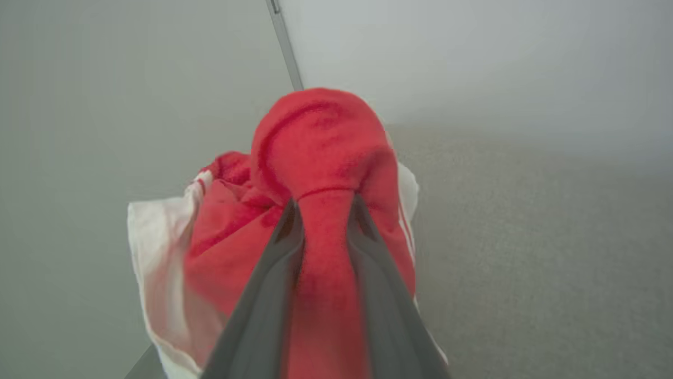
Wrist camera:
Could you work out the distance between the surface at (536, 53) and the pale wall @ (485, 55) in centimeters? Digits only.
=> 6.9
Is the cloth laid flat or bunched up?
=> Bunched up
Find the distance between the surface at (33, 215) and the camera. Report lengths in centimeters. Digits only.
=> 32.3
How far off is the pale wall @ (485, 55) from whoever took this picture in centimeters? Digits only.
=> 41.8
Guess how far the surface at (94, 35) is from the lens. Report lengths in centimeters. Digits only.
=> 30.2
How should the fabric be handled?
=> Grip it firmly and lift it slowly so it doesn't slip or snag.
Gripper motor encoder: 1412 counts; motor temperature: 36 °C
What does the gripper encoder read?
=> The gripper motor encoder reads 1412 counts.
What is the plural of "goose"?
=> Geese
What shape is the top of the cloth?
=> A rounded bulge
